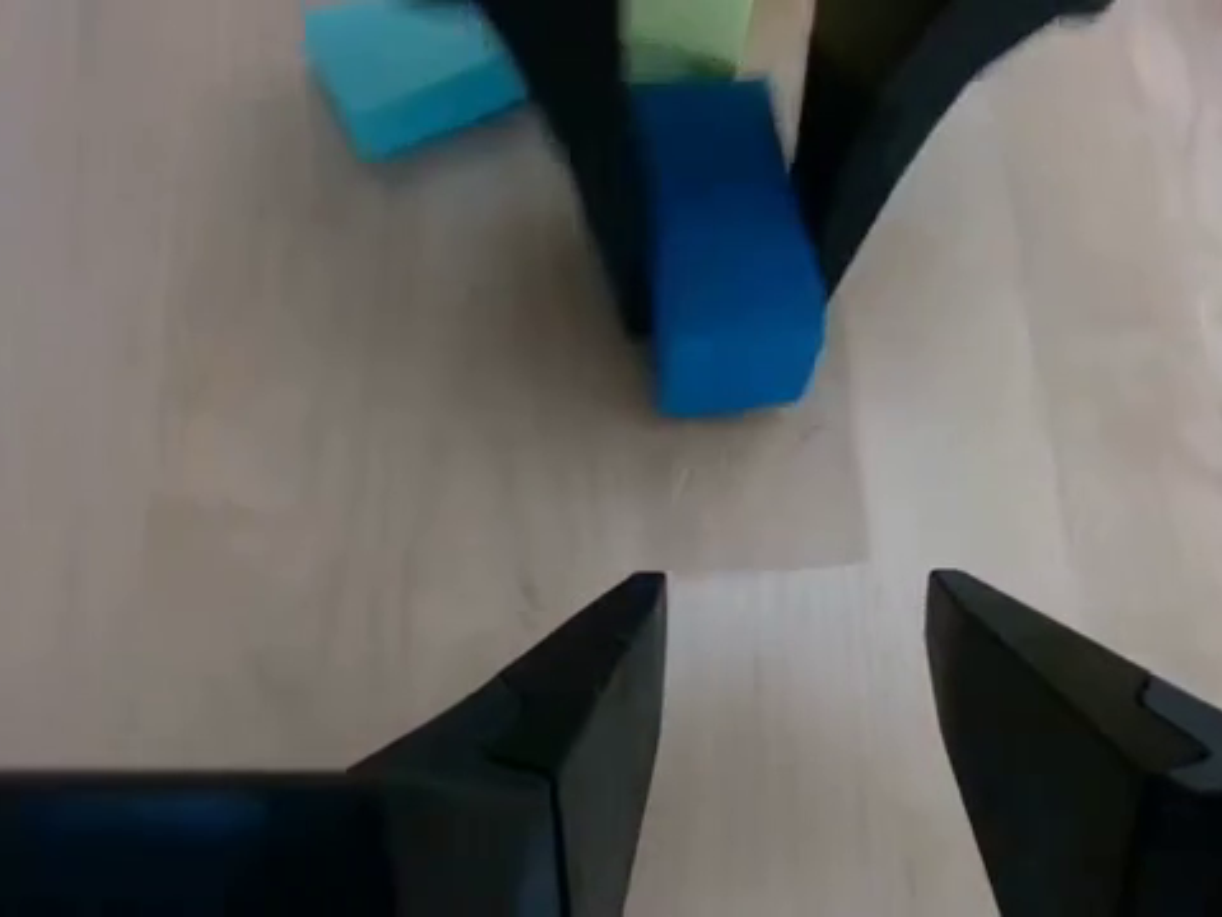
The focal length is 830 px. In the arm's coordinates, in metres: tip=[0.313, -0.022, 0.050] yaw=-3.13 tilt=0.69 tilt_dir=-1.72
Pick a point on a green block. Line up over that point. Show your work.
Green block: at (691, 39)
Spot straight below the gripper: (730, 649)
Gap right in the image ≈ -0.011 m
Gap up in the image ≈ 0.133 m
Image right, in the arm's axes = (cos(yaw), sin(yaw)) = (cos(-3.13), sin(-3.13)) = (-1.000, -0.012)
Image up, in the arm's axes = (-sin(yaw), cos(yaw)) = (0.012, -1.000)
Move = gap right · image right + gap up · image up = -0.011 · (-1.000, -0.012) + 0.133 · (0.012, -1.000) = (0.013, -0.133) m
New position = tip + move = (0.313, -0.022) + (0.013, -0.133) = (0.326, -0.155) m
Distance to move = √(0.013² + (-0.133)²) = 0.134 m
Lined up already (within 0.02 m)? 0.134 ≥ 0.02, so no
